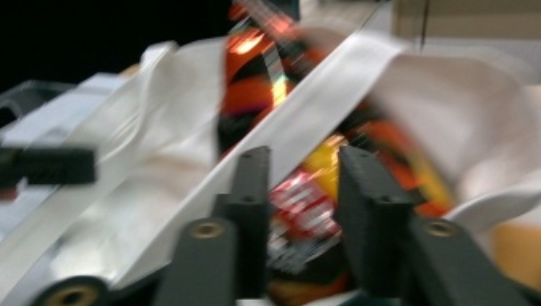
The depth gap between the surface at (252, 197) and the farther surface at (348, 18) is 9 ft.
